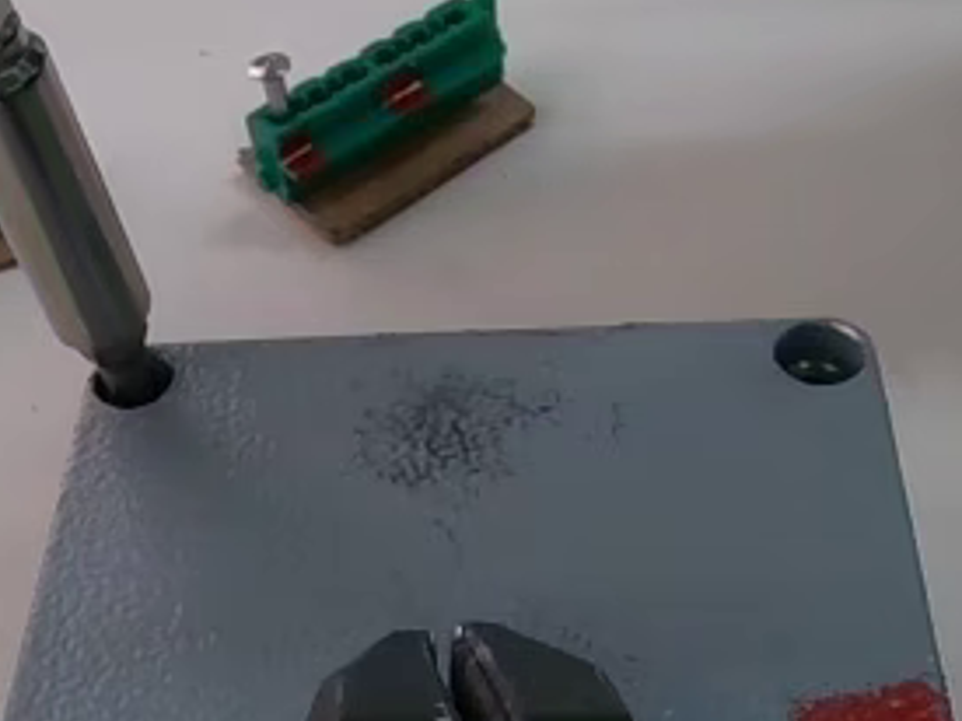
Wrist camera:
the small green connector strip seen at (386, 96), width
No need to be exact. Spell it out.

fifteen millimetres

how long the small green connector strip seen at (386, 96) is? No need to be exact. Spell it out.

forty-seven millimetres

